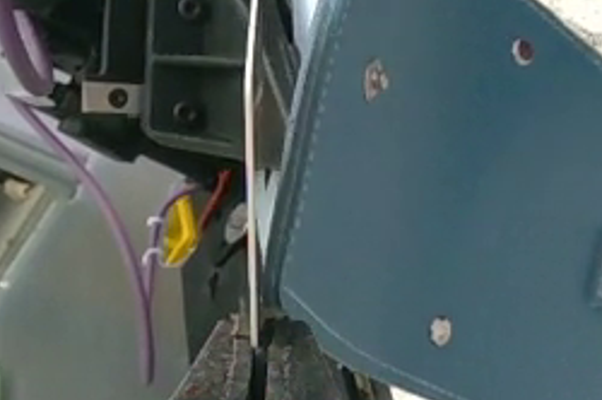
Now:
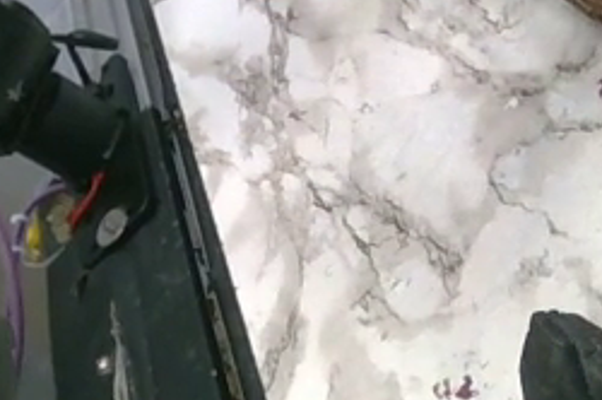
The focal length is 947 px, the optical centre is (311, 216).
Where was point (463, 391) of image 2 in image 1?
hidden
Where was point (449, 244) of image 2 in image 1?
hidden
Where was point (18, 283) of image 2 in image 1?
[154, 283]
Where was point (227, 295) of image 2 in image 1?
hidden
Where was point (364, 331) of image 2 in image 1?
hidden
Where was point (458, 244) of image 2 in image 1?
hidden
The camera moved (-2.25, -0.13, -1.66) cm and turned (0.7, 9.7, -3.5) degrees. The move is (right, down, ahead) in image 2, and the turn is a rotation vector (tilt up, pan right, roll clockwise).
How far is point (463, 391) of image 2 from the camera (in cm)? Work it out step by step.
Same point in image 1: hidden, so can't triangulate
Depth by eye: about 36.8 cm
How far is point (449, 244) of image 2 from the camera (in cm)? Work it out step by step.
Same point in image 1: hidden, so can't triangulate
Depth by eye: about 40.9 cm
